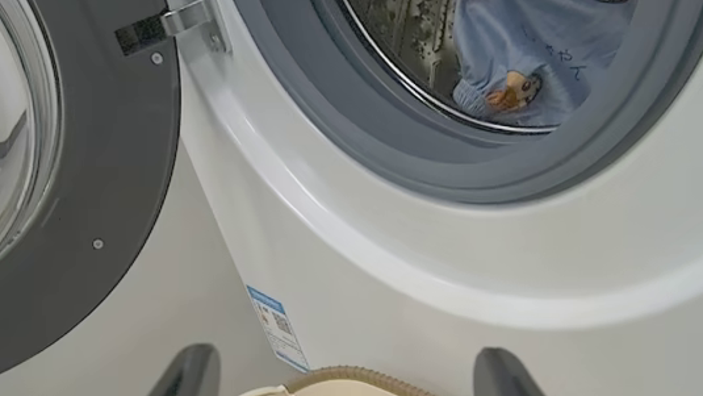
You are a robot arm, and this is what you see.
Prompt: Seen from the camera, which is farther off, the surface at (661,24) or the surface at (238,133)?
Response: the surface at (238,133)

Prompt: Figure out whether the surface at (430,155) or the surface at (572,363) is nearer the camera.
Response: the surface at (572,363)

Prompt: Camera-to-surface at (673,272) range? Report lengths in meters.
Response: about 0.298 m

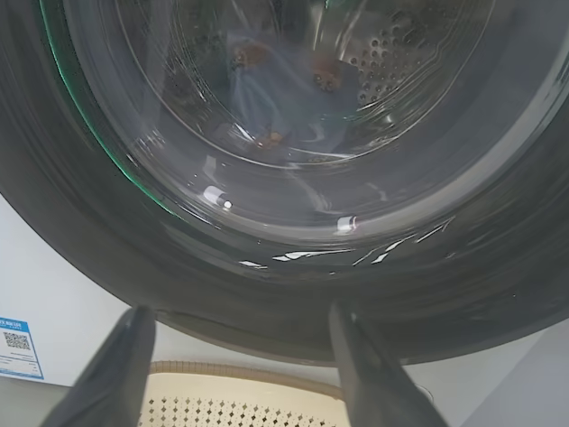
Prompt: Seen from the camera, which is farther off, the surface at (64,123) or the surface at (540,408)?
Response: the surface at (540,408)

Prompt: Figure out whether the surface at (57,301) or the surface at (59,16) is nearer the camera.
Response: the surface at (59,16)

Prompt: Camera-to-surface at (32,195) range? Report lengths in meters.
Response: about 0.308 m

